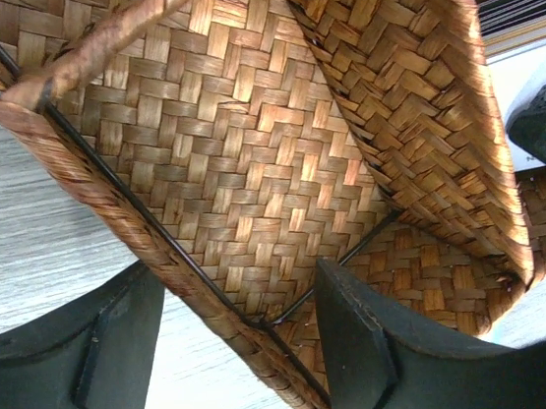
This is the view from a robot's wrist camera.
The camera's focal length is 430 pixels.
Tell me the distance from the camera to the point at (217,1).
150 mm
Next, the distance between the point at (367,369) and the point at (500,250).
100 mm
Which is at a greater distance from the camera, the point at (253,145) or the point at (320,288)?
The point at (253,145)
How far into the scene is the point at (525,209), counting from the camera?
183 mm
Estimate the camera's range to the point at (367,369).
85 mm
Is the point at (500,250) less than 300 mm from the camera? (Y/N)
Y
